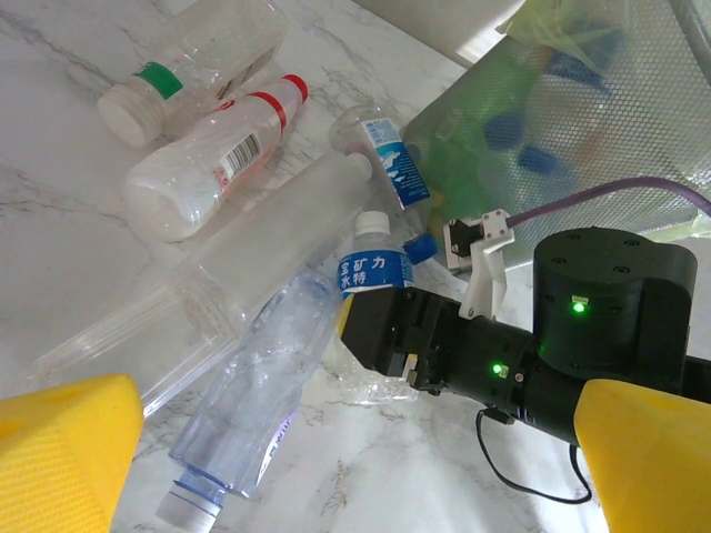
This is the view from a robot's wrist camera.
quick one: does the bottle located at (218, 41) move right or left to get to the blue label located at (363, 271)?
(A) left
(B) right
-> B
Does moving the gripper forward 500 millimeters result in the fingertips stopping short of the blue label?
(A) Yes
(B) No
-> B
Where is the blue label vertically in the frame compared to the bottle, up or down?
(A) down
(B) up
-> A
